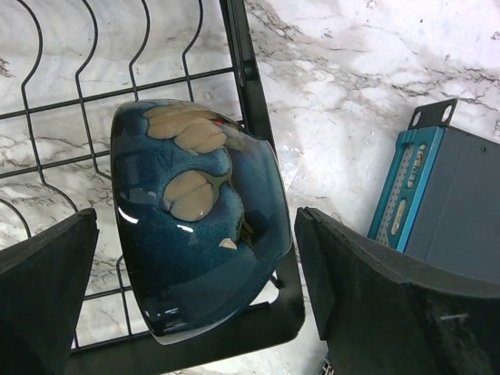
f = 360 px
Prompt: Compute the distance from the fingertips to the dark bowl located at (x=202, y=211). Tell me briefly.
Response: I'd put it at 1.7 cm.

